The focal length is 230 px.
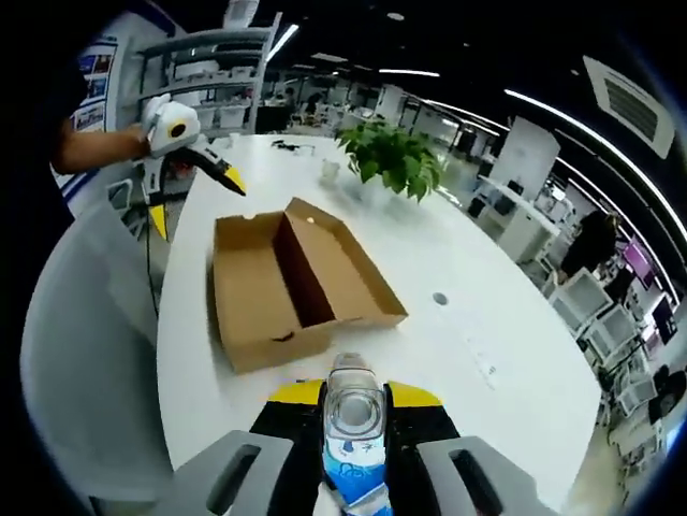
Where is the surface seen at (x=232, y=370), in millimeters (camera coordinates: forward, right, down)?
(284, -182, 142)

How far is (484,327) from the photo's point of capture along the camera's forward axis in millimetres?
489

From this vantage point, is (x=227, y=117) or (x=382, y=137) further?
(x=227, y=117)

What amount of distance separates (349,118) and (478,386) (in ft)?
20.843

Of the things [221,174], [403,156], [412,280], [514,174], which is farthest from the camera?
[514,174]

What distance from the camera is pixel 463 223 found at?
3.078 ft

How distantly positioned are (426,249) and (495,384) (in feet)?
1.415

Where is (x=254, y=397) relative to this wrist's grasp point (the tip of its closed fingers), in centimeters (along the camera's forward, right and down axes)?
(13.9, -15.2, 11.7)

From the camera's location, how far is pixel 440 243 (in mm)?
722

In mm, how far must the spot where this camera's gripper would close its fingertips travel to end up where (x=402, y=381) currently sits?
260

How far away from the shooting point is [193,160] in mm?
232

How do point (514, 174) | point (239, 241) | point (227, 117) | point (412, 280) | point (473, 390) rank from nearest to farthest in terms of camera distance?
point (473, 390) < point (239, 241) < point (412, 280) < point (227, 117) < point (514, 174)

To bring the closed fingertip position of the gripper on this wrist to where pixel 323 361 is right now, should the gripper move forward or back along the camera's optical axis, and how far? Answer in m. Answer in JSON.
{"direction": "forward", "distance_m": 0.211}

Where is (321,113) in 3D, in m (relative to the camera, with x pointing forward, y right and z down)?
(4.898, -0.873, -4.315)

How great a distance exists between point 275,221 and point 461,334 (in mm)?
474

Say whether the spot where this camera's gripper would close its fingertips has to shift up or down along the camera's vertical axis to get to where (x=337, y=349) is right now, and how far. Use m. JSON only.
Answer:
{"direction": "down", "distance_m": 0.067}

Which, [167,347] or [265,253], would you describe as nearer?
[167,347]

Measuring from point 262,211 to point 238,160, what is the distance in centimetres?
52.0

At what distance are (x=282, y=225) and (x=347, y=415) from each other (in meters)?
0.437

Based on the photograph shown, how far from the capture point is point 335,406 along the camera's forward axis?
0.087m

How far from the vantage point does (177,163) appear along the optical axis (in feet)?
0.758

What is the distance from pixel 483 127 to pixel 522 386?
243.29 inches

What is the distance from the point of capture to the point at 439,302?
0.510m

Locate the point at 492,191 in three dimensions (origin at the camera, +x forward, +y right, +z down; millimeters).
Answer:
(3706, 2741, -1661)

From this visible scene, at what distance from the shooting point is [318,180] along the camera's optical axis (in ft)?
2.783

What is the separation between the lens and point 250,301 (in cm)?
37.7
